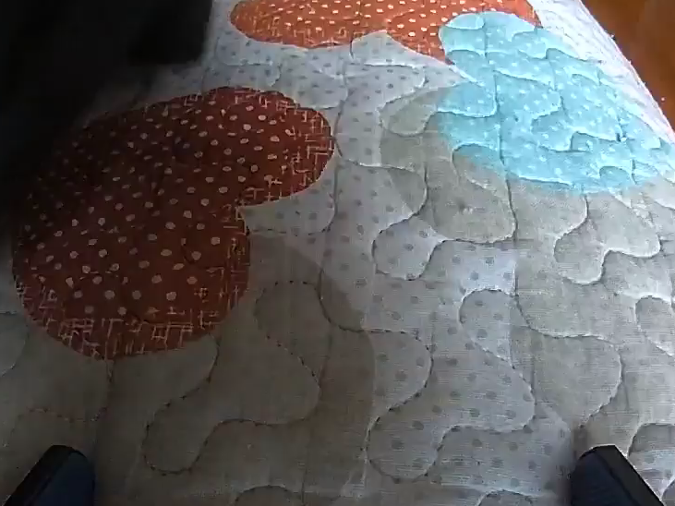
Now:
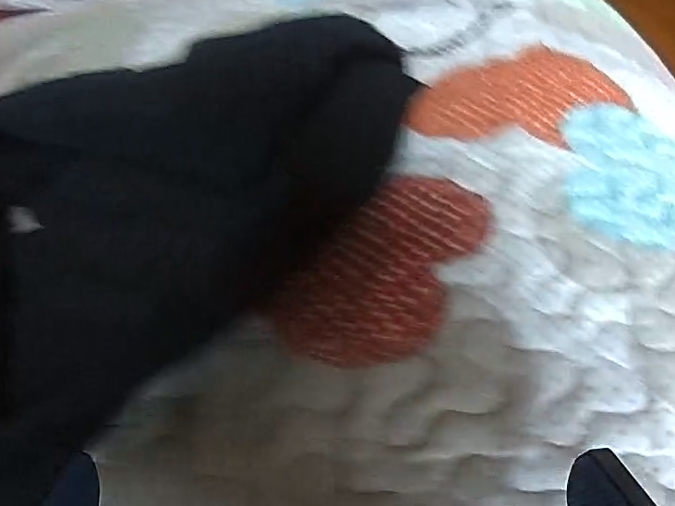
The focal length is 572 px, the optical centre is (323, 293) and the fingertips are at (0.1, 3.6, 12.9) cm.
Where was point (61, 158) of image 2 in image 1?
out of view
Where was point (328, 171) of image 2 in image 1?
[88, 66]
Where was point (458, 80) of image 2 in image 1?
out of view
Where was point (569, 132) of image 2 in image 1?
[449, 41]
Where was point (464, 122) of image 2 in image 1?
[314, 27]
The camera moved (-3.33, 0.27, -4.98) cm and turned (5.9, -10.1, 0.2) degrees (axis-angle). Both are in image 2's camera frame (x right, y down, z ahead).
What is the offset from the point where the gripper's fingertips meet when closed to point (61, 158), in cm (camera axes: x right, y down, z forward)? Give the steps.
Same point in image 1: out of view, so can't triangulate
Depth: about 23.1 cm
Right of the camera: about -11.7 cm
Down from the camera: about -6.0 cm
Offset = (right, down, depth) - fingertips = (-11.7, -6.0, 23.1) - (0.1, 3.6, 12.9) = (-11.8, -9.6, 10.2) cm
Between the fingers? no
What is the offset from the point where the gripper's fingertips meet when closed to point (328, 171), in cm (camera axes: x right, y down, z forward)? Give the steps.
Same point in image 1: (88, 66)
Lens distortion: too large to triangulate
Depth: about 17.5 cm
Right of the camera = (x - centre x) * depth / focal length = (328 - 323) * 17.5 / 572 = 0.2 cm
Down from the camera = (y - centre y) * depth / focal length = (171 - 293) * 17.5 / 572 = -3.7 cm
Offset = (right, down, depth) - fingertips = (0.2, -3.7, 17.5) - (0.1, 3.6, 12.9) = (0.1, -7.3, 4.6) cm
Between the fingers? no
